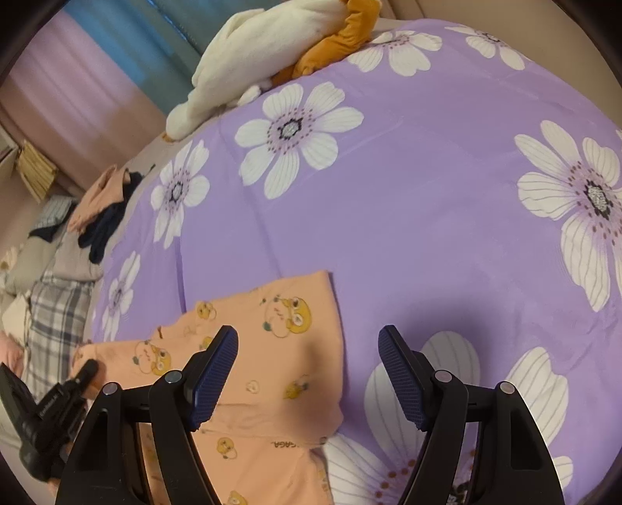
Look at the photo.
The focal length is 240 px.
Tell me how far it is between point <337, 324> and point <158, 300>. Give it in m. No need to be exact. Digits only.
0.33

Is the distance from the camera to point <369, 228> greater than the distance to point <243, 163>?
no

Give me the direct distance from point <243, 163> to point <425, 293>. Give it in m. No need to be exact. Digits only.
0.35

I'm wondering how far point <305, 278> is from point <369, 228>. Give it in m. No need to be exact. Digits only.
0.08

